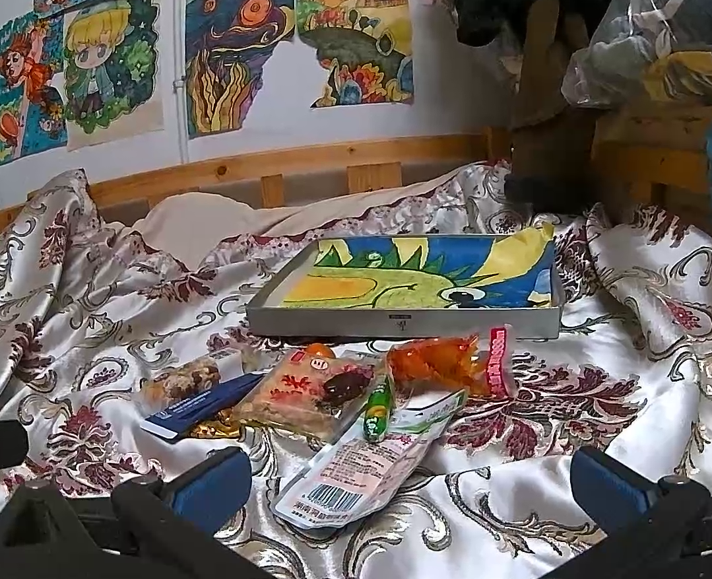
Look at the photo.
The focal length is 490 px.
proximity winner point (660, 119) vs point (402, 17) = point (660, 119)
larger camera distance point (530, 171) or point (494, 130) = point (494, 130)
spatial distance point (490, 571) to point (494, 130) = 101 cm
point (490, 571) camera range = 23 cm
camera range to point (678, 365) = 30 cm
point (216, 197) camera distance = 102 cm
distance between point (530, 171) and point (216, 197) = 64 cm
3D distance between point (402, 17) and point (678, 365) = 103 cm
